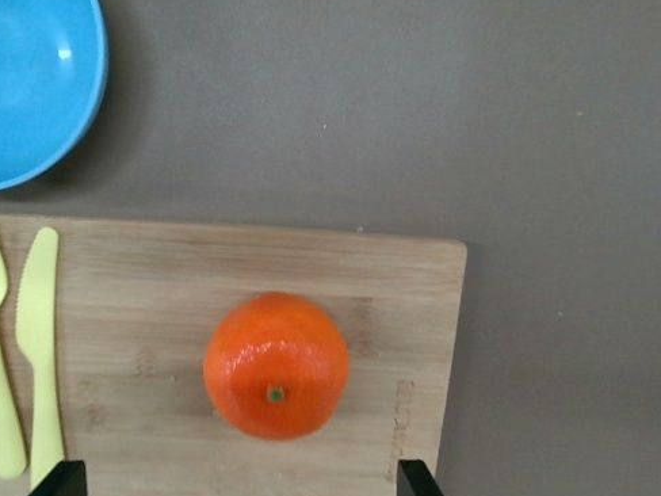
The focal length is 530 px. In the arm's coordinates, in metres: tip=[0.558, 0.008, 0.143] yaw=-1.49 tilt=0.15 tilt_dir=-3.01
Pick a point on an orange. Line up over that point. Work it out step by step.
Orange: pixel (276, 362)
Where the gripper would land: (253, 357)
Gap right in the picture: about 0.012 m
Gap up in the picture: about -0.003 m
Picture right, in the arm's axes = (cos(yaw), sin(yaw)) = (cos(-1.49), sin(-1.49)) = (0.081, -0.997)
Picture up, in the arm's axes = (-sin(yaw), cos(yaw)) = (0.997, 0.081)
Move = gap right * picture right + gap up * picture up = 0.012 * (0.081, -0.997) + (-0.003) * (0.997, 0.081) = (-0.002, -0.012) m
New position = tip + move = (0.558, 0.008) + (-0.002, -0.012) = (0.556, -0.004) m
Length of the move = sqrt((-0.002)^2 + (-0.012)^2) = 0.012 m
Already lined up (within 0.02 m)? 0.012 < 0.02, so yes
